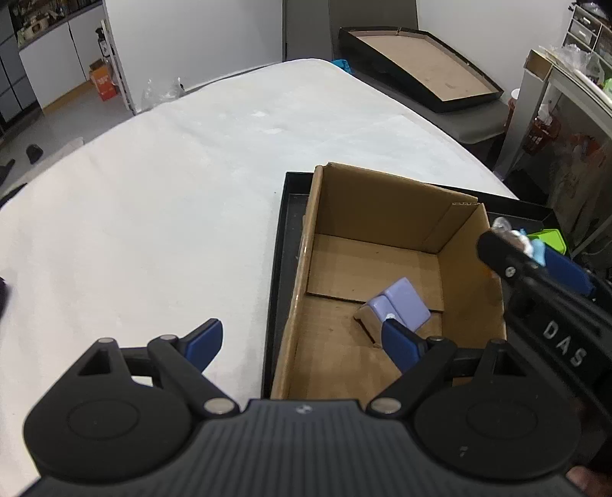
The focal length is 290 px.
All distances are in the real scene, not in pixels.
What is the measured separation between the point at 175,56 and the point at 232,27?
32.8cm

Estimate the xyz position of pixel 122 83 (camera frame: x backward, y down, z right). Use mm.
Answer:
(-1118, -950, -993)

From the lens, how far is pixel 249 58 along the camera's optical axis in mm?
1283

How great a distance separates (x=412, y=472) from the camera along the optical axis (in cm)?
3.8

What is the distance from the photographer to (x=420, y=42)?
25.97 inches

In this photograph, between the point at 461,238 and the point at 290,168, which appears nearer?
the point at 461,238

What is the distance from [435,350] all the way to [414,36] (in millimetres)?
988

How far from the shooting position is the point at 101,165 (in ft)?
1.245

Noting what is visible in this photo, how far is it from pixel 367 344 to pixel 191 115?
1.539 ft

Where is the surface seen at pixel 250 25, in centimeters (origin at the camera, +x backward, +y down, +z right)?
(-111.5, -120.5, -27.3)

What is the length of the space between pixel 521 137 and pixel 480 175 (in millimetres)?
197

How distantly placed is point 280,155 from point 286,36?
1408 mm

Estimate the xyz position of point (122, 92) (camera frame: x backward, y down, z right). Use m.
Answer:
(-1.178, -0.926, -1.021)

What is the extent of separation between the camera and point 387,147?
398mm

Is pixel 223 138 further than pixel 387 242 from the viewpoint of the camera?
Yes

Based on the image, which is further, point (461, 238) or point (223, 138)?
point (223, 138)

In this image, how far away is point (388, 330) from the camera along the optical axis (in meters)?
0.129

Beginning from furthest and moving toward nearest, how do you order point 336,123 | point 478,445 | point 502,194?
point 336,123 → point 502,194 → point 478,445

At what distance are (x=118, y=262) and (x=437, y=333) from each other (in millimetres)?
359

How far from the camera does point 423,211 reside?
9.59 inches

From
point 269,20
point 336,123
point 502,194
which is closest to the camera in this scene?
point 502,194

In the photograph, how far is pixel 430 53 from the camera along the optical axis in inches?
25.00

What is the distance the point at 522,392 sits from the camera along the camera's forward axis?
2.07 inches
